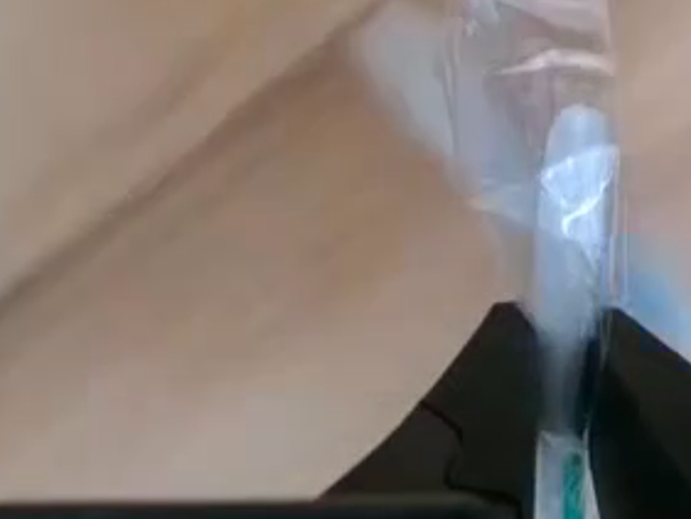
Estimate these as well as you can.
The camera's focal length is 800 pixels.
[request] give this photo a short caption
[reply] gripper with a long item in clear plastic
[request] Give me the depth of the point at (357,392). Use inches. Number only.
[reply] 6.6
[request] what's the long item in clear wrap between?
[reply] the black gripper fingers
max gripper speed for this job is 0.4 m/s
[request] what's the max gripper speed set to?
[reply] 0.4 m/s
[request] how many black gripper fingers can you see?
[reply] two
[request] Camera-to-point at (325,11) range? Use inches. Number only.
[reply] 6.2
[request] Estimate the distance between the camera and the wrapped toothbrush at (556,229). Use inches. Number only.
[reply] 3.7
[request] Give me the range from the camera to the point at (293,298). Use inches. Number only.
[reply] 6.5
